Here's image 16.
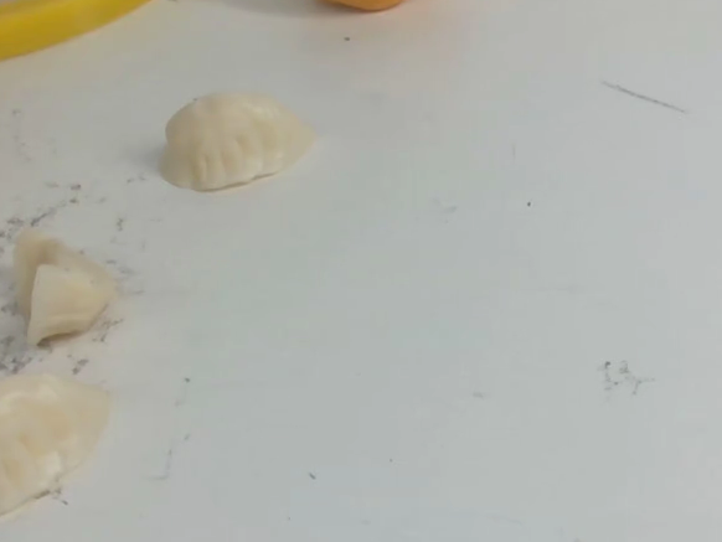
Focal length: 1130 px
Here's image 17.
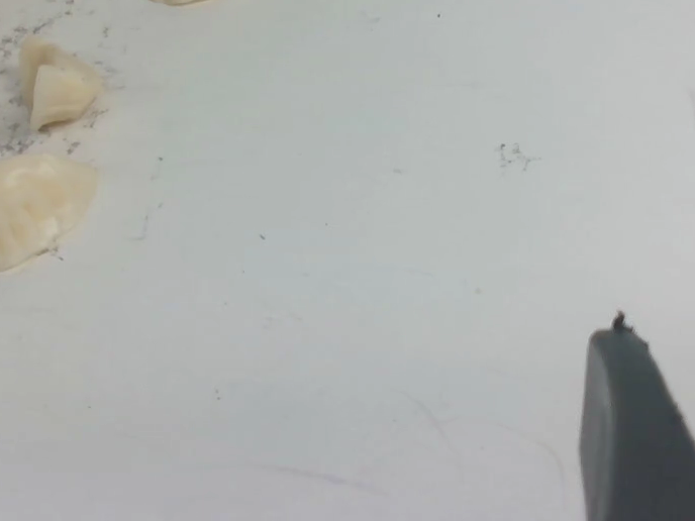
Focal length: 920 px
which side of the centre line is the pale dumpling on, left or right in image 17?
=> left
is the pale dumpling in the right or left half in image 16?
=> left
